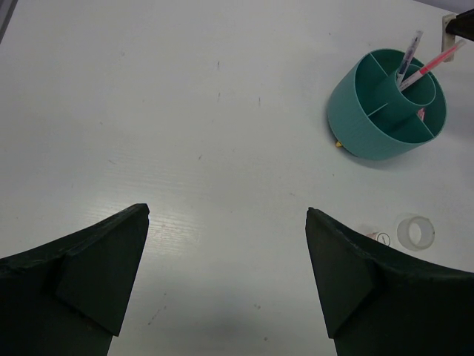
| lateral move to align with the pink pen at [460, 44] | 27.8 cm right |
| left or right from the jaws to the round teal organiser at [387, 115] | Right |
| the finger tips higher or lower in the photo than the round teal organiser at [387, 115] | Lower |
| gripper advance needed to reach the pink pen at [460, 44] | 27.5 cm |
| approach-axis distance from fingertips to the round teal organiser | 24.4 cm |
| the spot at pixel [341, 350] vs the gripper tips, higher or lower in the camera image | Lower |
